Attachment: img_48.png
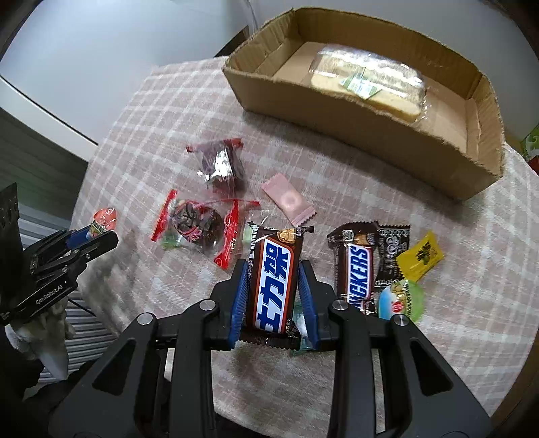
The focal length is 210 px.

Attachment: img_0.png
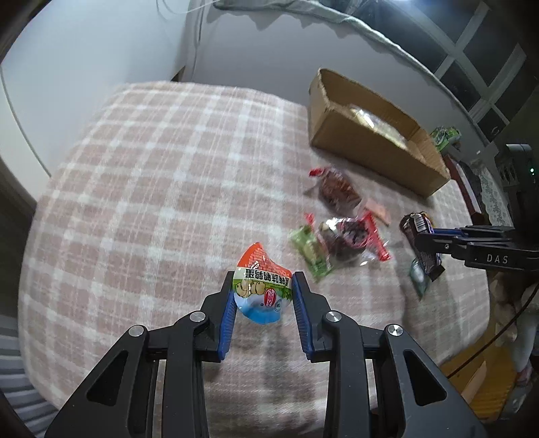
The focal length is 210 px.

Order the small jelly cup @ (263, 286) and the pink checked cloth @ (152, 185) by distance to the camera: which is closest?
the small jelly cup
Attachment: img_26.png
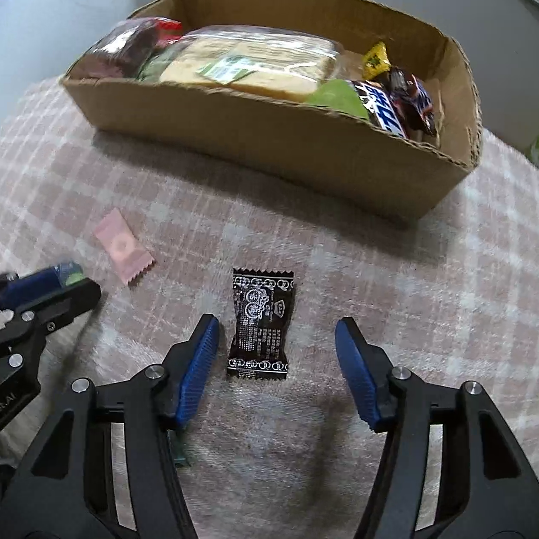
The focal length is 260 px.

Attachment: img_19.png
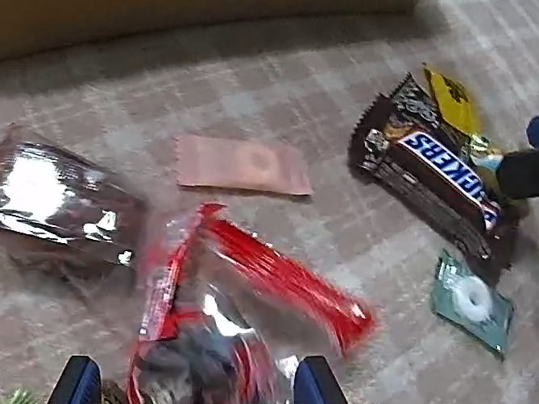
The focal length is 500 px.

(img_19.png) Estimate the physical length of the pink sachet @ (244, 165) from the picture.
4.9 centimetres
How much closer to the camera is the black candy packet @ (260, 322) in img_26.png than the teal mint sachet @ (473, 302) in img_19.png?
5.5 centimetres
